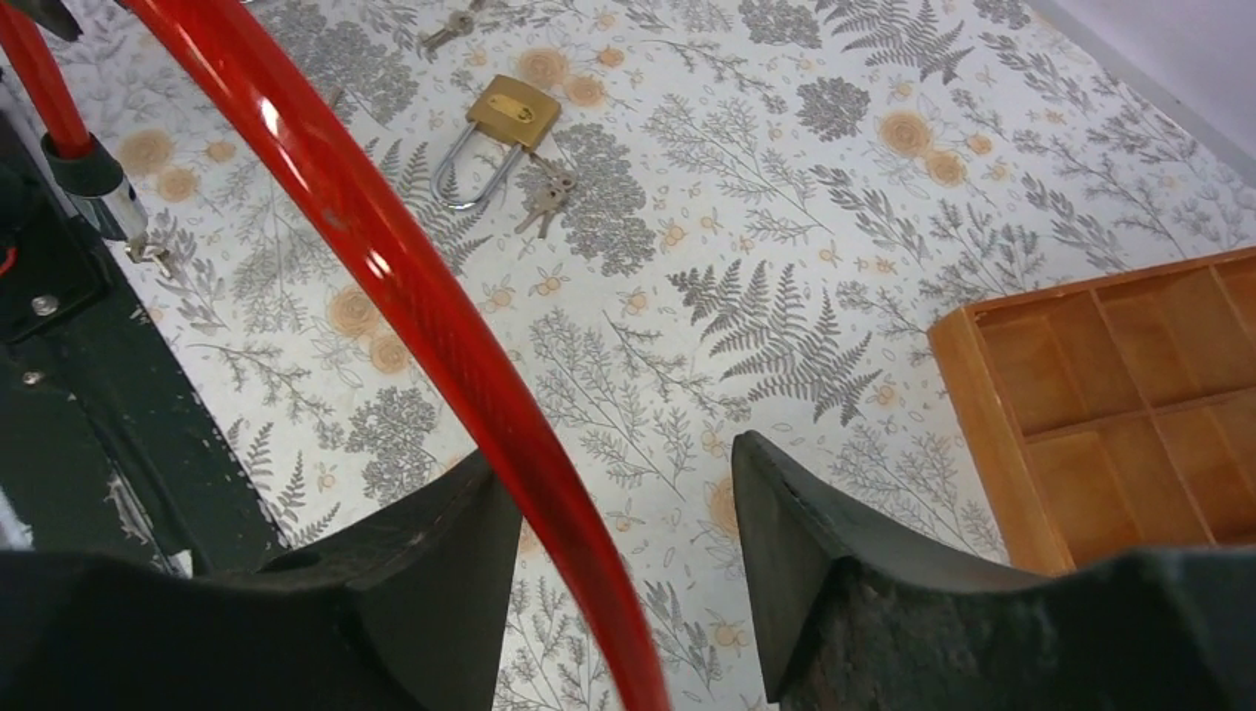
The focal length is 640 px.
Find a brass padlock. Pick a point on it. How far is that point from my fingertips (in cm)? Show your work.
Where the fingertips would meet: pixel (630, 442), depth ≈ 14.9 cm
Brass padlock: pixel (511, 114), depth ≈ 47.6 cm
Forward = object depth - fingertip depth = 47.6 - 14.9 = 32.7 cm
Right of the fingertips ≈ -9.0 cm
Down from the fingertips ≈ -20.3 cm
Distance = √(forward² + right² + down²) = √(32.7² + (-9.0)² + (-20.3)²) = 39.5 cm
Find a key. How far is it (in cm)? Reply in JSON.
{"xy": [451, 30], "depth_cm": 51.4}
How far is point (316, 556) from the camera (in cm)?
7.5
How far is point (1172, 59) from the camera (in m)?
0.509
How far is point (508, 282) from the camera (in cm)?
44.7
